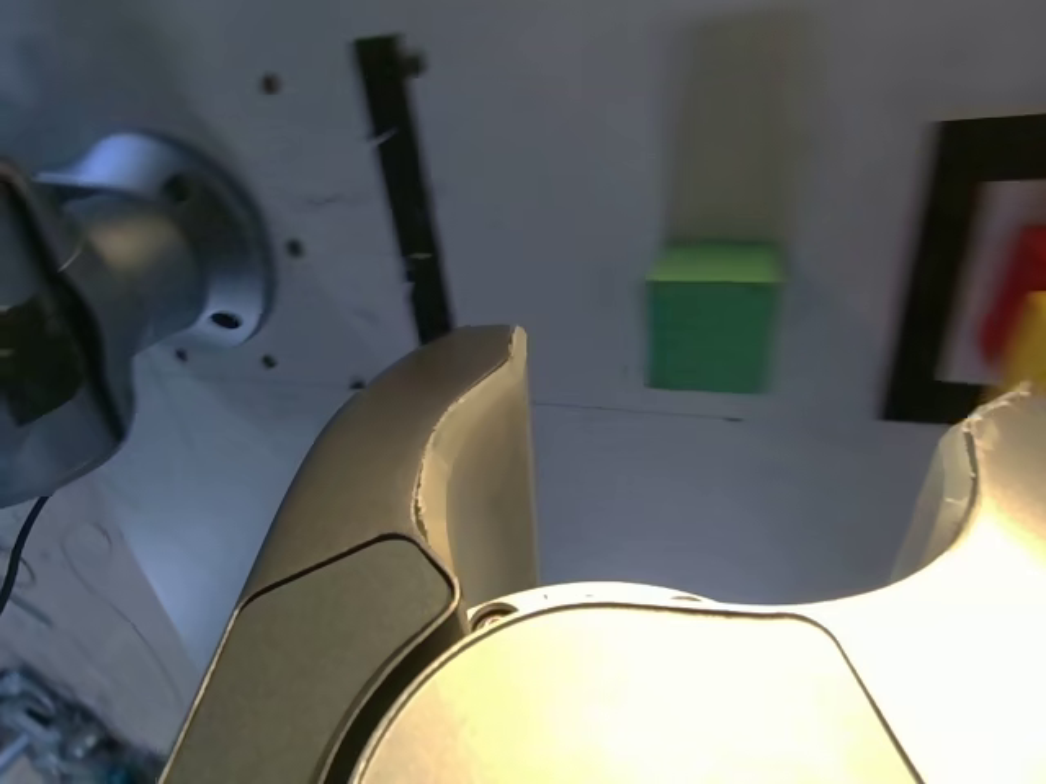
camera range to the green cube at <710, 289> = 0.20 m
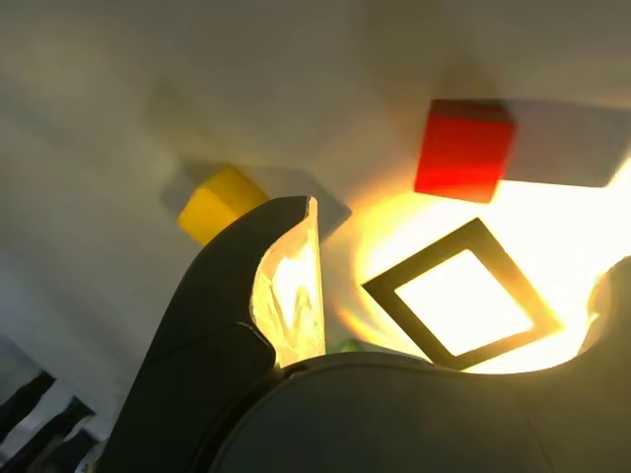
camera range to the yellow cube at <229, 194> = 0.25 m
